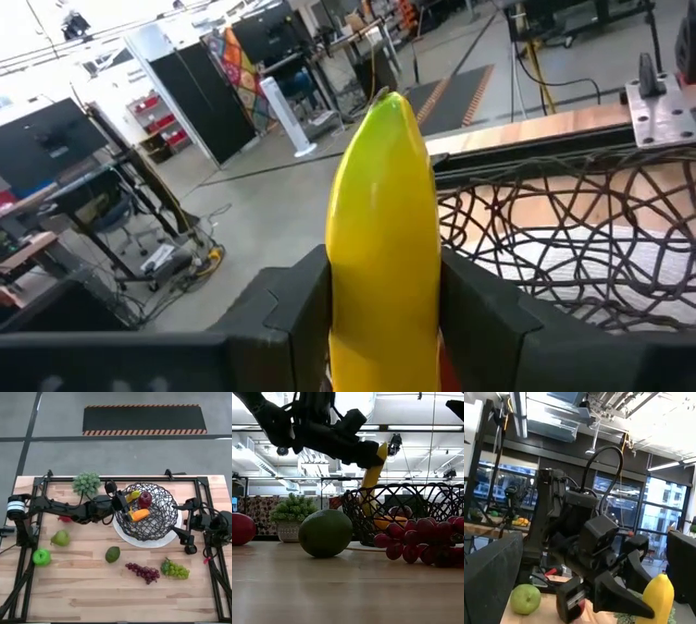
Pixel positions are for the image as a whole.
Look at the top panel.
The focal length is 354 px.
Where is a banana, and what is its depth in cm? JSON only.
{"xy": [383, 250], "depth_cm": 8.4}
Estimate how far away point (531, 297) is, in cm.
7.1
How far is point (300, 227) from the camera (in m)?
2.585
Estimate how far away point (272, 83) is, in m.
3.424
